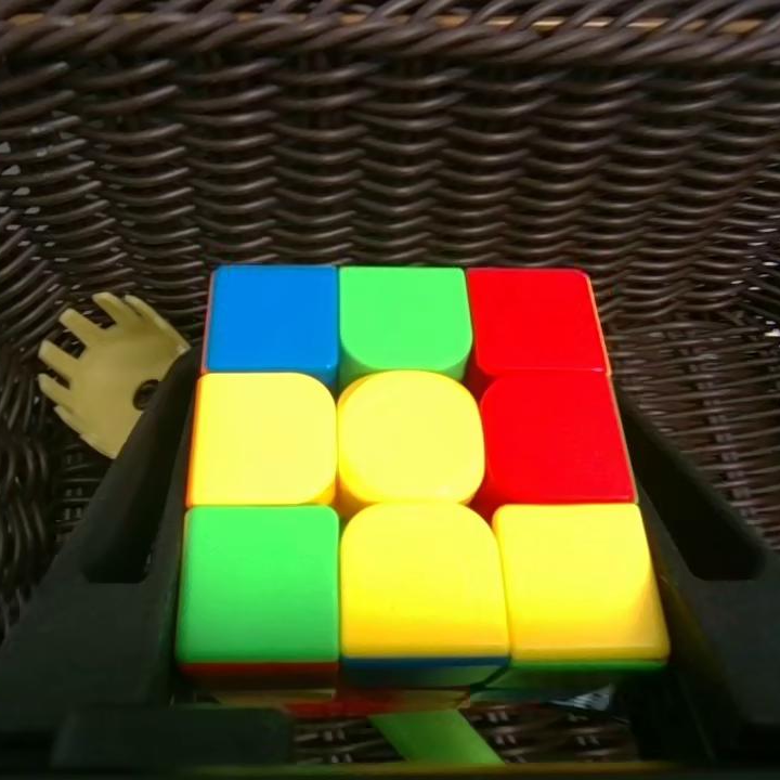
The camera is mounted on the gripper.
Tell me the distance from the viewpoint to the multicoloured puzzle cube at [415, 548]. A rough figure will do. 9 centimeters.
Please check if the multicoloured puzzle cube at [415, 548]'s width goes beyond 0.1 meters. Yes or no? no
